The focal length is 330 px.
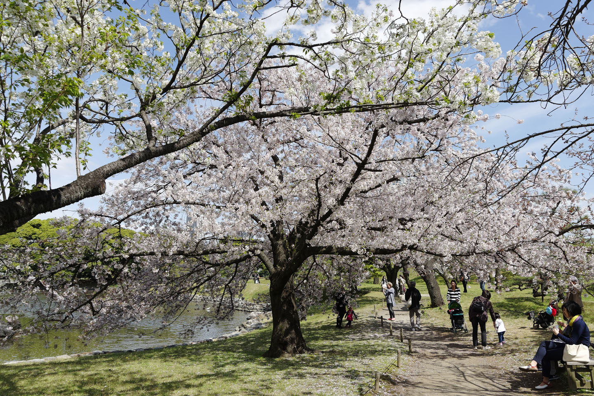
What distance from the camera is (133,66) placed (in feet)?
20.1

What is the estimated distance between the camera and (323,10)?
6.33 m

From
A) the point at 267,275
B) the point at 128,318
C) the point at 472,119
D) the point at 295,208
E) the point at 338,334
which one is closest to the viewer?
the point at 472,119

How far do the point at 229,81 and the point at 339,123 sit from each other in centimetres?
519

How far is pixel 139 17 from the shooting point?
6195mm

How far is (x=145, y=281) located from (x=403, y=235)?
29.8 feet

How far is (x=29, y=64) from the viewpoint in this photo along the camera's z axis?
4.66 m

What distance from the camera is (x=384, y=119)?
6477 millimetres

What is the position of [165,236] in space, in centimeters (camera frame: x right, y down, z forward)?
(-396, 117, 996)

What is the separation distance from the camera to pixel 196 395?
7.13m

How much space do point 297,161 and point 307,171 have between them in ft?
5.55

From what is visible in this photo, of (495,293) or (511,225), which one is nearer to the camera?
(511,225)

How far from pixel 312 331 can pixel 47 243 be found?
38.0 feet

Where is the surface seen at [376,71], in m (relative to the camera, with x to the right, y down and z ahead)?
(2.61, -4.16, 10.90)

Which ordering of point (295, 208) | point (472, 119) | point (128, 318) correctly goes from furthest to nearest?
1. point (128, 318)
2. point (295, 208)
3. point (472, 119)

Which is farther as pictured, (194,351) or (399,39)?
(194,351)

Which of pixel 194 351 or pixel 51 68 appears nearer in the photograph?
pixel 51 68

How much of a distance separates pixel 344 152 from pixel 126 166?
18.7 ft

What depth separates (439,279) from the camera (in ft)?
141

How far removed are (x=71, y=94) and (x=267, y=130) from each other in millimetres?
7739

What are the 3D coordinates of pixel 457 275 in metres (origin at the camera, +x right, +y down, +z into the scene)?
(9.92, 4.79, 20.50)

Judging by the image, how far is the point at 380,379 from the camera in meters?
7.98

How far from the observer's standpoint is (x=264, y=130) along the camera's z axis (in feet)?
39.0
